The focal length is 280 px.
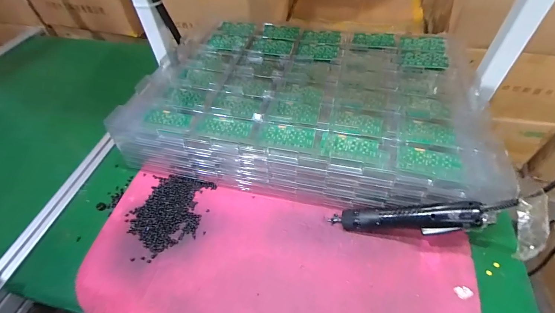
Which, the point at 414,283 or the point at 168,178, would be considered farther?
the point at 168,178

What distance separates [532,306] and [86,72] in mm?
1368

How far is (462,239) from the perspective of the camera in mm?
461

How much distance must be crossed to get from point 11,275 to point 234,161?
0.43 meters

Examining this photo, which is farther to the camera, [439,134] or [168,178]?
[168,178]

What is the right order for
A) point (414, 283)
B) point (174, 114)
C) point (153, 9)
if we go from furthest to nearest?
point (153, 9) > point (174, 114) > point (414, 283)

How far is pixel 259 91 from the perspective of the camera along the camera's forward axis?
597 mm

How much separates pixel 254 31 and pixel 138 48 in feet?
2.58

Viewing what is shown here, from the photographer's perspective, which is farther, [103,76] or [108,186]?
[103,76]

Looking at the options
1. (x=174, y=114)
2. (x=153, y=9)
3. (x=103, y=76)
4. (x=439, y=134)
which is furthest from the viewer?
(x=103, y=76)

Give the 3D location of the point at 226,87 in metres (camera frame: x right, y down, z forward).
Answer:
(-0.107, -0.146, 0.600)

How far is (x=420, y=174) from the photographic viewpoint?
0.43 m

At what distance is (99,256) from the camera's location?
481 millimetres

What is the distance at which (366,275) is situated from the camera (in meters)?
0.44

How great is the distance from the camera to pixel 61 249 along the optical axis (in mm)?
511

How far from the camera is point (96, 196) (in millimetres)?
561

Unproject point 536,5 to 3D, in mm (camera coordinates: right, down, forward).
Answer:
(428, -249, 470)

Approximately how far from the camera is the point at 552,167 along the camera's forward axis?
3.790ft

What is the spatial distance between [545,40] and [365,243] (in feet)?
3.05

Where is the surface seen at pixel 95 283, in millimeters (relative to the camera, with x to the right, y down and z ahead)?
(-289, 201, 453)

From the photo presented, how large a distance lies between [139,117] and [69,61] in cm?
69.6

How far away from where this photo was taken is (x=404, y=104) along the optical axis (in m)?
0.54

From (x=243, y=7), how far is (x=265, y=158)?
75.0cm
